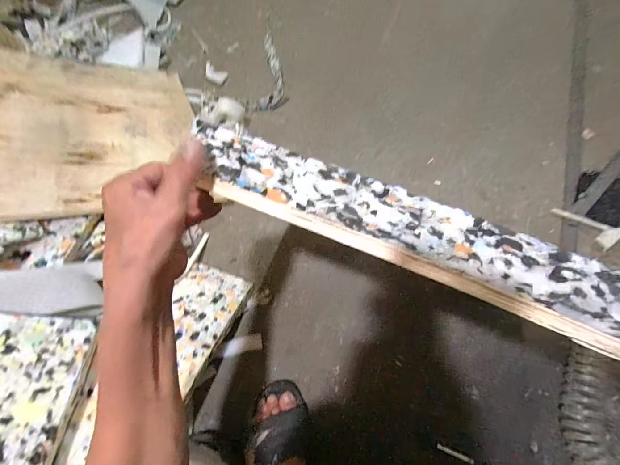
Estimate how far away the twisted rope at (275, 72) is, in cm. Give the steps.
Opposite edges: (269, 30), (261, 111)
True size ≈ 24.8 cm
Size in the image = √((269 − 261)² + (111 − 30)²) = 81 px
Focal length ≈ 290 px
Distance from the camera = focal length × true size ÷ size in the image = 290 × 24.8 ÷ 81 = 88.8 cm
